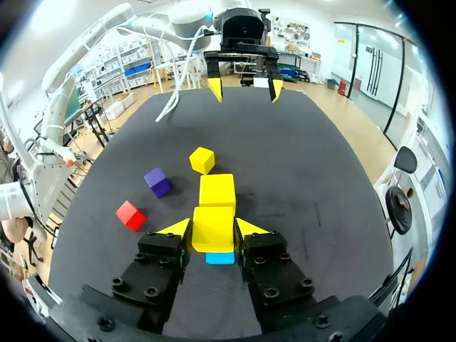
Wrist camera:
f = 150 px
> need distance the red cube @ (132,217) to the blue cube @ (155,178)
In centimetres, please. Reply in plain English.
Approximately 7.1 centimeters.
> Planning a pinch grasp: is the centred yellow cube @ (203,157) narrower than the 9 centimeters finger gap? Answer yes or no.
Yes.
